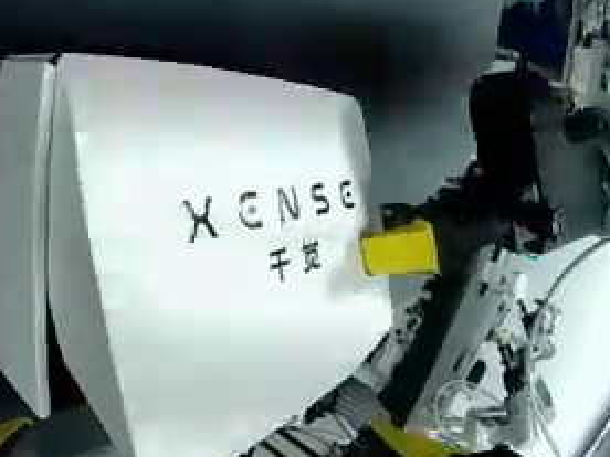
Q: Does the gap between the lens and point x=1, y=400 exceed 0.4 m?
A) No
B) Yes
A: A)
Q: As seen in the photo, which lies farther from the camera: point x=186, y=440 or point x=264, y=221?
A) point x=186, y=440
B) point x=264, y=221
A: B)
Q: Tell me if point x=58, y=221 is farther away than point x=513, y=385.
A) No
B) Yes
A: A)
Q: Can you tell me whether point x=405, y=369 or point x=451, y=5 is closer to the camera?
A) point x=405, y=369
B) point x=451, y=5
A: B)
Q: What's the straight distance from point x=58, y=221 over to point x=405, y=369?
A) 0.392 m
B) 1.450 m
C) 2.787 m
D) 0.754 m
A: B)
